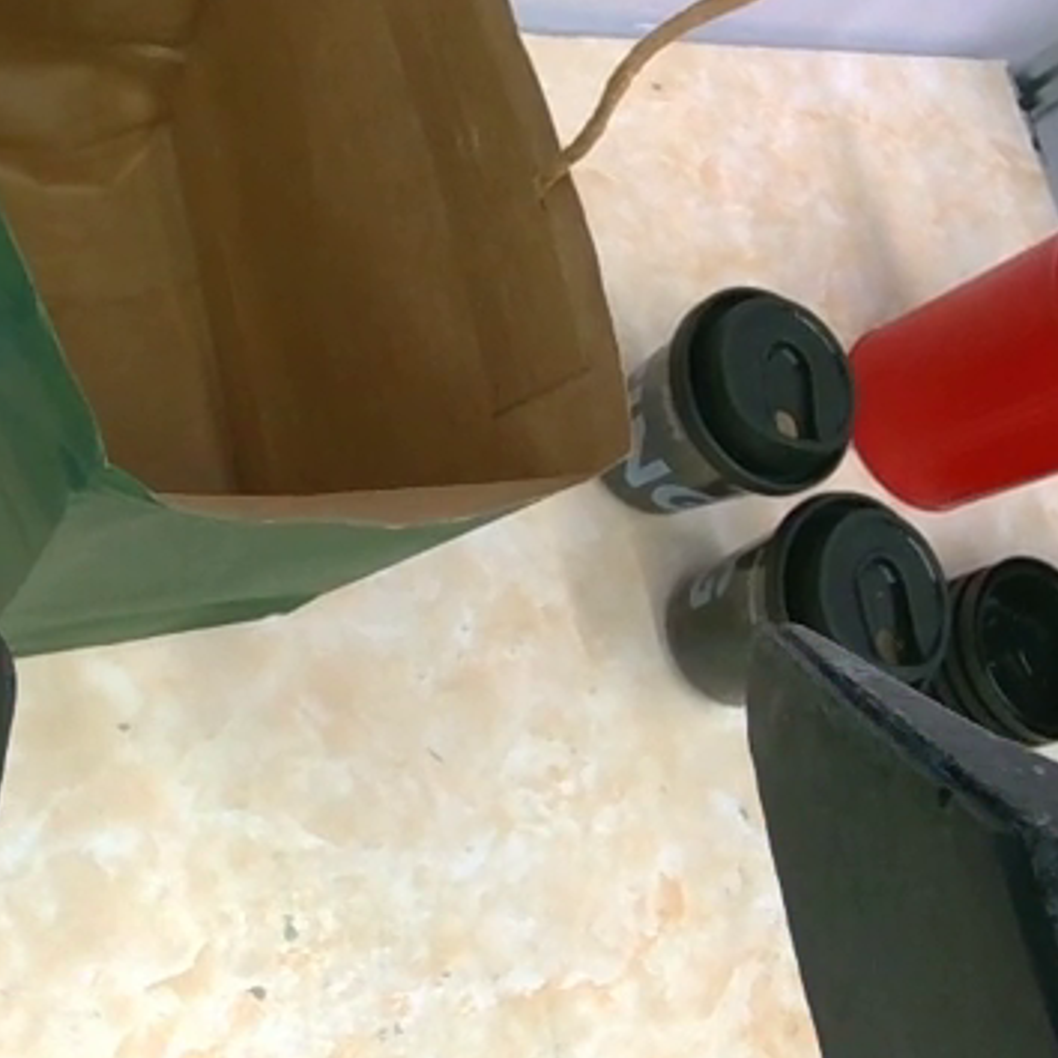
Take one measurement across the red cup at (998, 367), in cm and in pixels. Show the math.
Actual size ≈ 10.0 cm
Edges: (962, 285), (1046, 474)
Apparent size = √((1046 - 962)² + (474 - 285)²) = 207 px
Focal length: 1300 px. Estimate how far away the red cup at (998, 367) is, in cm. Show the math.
Depth = focal length · actual size / apparent size = 1300 · 10.0 / 207 = 62.8 cm
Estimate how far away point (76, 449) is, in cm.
23.4
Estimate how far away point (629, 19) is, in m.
0.691
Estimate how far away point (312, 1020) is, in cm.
48.0
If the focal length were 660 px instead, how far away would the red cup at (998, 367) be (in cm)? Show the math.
Depth = focal length · actual size / apparent size = 660 · 10.0 / 207 = 31.9 cm
